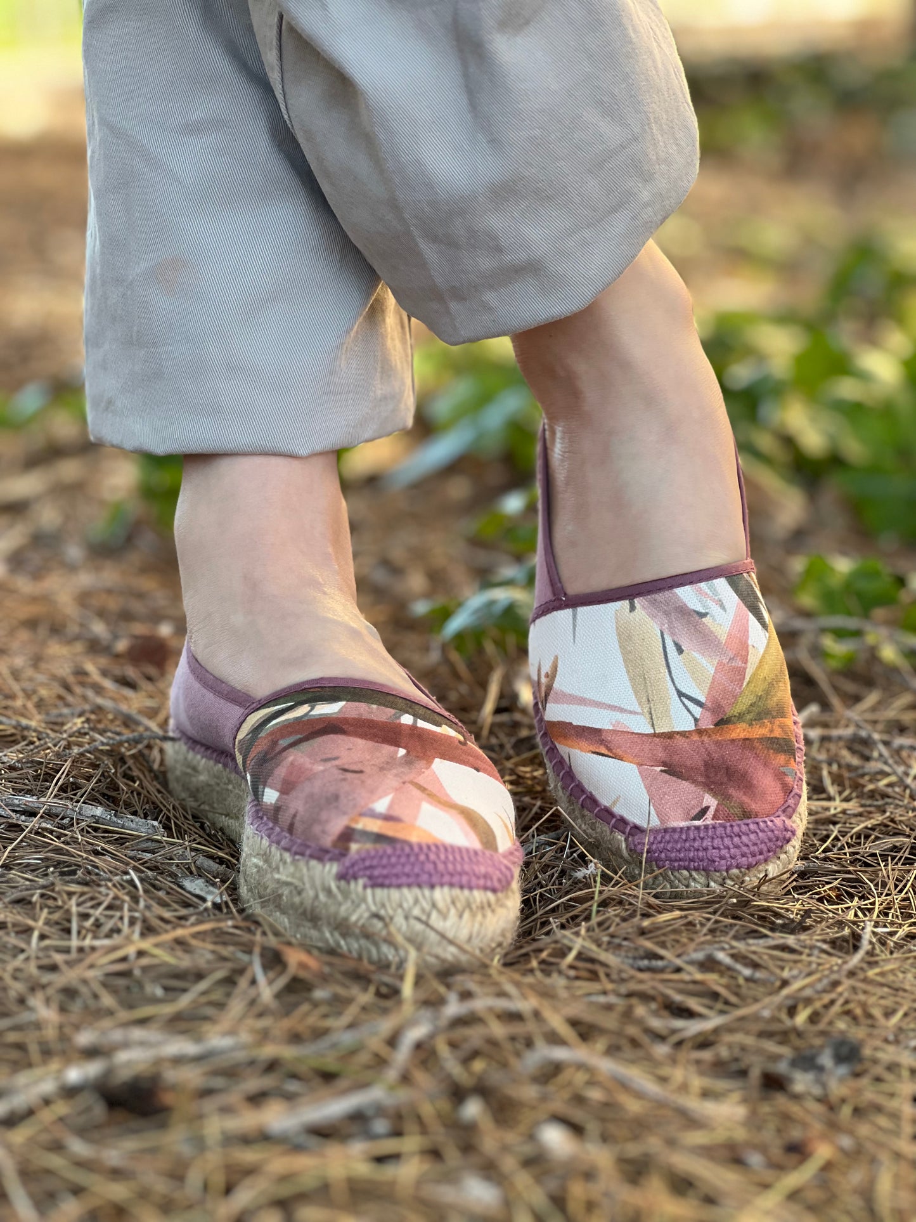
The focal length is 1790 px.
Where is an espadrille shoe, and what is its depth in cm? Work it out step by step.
Location: (668, 723)
Endpoints: (544, 445), (741, 881)
Apparent size = sqrt((741 - 544)^2 + (881 - 445)^2) = 478 px
Real size ≈ 16.8 cm
Depth = focal length * real size / apparent size = 1790 * 16.8 / 478 = 62.9 cm
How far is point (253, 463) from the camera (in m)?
0.63
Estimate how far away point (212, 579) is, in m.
0.64
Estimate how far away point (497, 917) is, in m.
0.55
